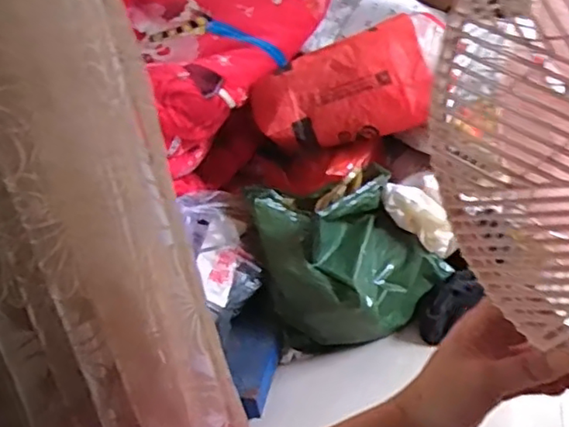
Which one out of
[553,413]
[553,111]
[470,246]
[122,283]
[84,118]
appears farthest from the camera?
[553,413]

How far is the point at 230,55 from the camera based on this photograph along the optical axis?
126.5 centimetres

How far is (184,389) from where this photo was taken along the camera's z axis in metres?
0.742

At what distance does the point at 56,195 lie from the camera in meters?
0.538

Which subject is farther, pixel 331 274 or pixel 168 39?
pixel 168 39

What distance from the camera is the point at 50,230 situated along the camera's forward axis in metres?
0.545

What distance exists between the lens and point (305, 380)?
1.235 meters

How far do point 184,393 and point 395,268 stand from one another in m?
0.595

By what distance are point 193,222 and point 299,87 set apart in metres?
0.353

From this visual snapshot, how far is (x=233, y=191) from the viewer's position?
140.7 centimetres

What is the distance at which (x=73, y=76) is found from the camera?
0.527 m

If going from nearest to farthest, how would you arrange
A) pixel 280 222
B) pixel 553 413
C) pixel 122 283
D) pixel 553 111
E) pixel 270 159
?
pixel 553 111 → pixel 122 283 → pixel 553 413 → pixel 280 222 → pixel 270 159

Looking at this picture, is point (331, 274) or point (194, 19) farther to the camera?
point (194, 19)

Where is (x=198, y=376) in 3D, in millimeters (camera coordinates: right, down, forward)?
(-104, 197, 765)

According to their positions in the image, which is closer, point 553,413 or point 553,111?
point 553,111

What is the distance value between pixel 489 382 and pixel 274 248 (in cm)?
81.4

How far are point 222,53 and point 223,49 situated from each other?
1.3 centimetres

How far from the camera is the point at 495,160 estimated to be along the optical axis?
361 millimetres

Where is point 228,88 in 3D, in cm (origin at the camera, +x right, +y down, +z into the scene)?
(-11.7, -26.0, 125.6)

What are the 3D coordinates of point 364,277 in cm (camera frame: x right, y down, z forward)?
(15.4, 12.1, 118.5)

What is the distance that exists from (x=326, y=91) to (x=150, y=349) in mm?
741

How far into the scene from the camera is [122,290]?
0.634 m

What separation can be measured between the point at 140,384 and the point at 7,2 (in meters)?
0.411
